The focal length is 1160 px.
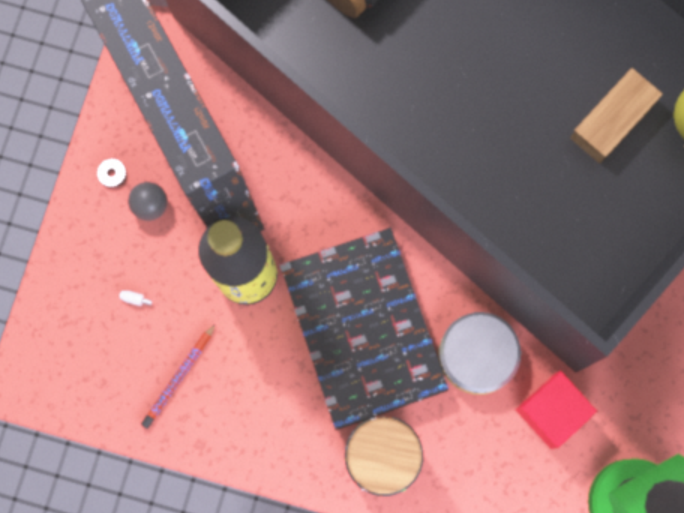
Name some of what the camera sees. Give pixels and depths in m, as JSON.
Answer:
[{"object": "pencil", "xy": [177, 378], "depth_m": 1.240}, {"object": "block", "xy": [615, 116], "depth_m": 1.258}, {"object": "can", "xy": [479, 353], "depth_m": 1.212}, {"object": "gear", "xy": [108, 168], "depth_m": 1.286}]

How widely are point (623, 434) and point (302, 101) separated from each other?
48.7cm

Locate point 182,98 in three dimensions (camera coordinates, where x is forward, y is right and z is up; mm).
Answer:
(1031, -141, 140)

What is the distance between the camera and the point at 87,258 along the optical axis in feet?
4.186

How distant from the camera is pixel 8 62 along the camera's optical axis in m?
2.237

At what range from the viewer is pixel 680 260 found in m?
1.089

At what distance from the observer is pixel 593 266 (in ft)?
4.129

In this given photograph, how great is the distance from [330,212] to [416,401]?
226mm

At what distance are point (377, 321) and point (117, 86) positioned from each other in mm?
397

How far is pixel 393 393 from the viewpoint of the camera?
1.210 m

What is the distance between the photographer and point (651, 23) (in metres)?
1.309

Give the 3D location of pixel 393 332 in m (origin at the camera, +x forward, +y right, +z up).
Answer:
(1.222, 0.054, -0.080)

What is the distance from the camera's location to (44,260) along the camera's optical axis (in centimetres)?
127.7

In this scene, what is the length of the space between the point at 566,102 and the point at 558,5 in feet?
0.382

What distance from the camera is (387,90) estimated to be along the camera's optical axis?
1.301 metres
